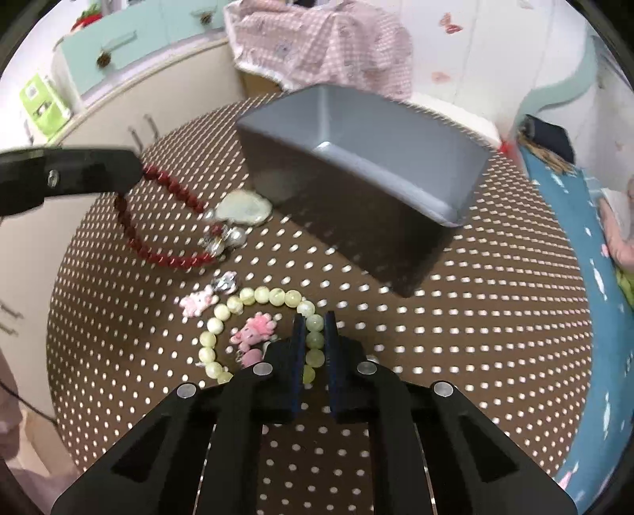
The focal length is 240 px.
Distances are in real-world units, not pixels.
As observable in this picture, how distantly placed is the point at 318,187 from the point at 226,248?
0.079 m

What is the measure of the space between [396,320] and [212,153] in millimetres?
237

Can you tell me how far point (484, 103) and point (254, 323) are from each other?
61.45 inches

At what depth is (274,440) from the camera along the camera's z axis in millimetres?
102

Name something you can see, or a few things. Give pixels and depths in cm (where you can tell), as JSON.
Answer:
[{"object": "pink rabbit charm", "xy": [197, 303], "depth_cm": 13.7}, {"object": "dark red bead bracelet", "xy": [166, 221]}, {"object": "pale green bead bracelet", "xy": [253, 317]}]

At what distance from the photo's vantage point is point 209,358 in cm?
12.3

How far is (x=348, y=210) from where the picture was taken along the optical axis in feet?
0.393

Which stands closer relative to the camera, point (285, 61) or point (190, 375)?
point (190, 375)

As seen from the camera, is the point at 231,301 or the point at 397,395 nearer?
the point at 397,395

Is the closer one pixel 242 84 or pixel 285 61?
pixel 285 61

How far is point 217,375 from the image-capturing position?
0.119 metres

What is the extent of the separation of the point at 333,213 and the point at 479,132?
1.215m

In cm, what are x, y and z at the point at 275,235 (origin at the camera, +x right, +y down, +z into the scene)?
(-2.5, -1.9, 16.7)

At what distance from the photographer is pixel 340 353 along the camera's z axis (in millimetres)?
89

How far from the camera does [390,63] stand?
0.762 meters

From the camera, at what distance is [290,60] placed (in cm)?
60.6

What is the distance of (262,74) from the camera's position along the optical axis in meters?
0.695

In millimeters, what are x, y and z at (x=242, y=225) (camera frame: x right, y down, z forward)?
(-51, -27, 171)
